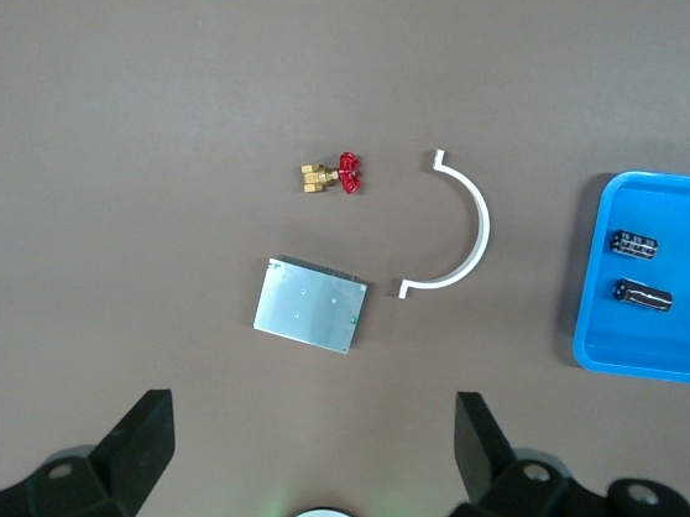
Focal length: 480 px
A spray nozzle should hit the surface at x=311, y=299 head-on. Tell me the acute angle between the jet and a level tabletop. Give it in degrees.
89

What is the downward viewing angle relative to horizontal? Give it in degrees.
78

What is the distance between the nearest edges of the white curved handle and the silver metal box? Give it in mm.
41

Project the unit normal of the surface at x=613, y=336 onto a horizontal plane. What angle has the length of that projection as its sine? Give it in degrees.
1

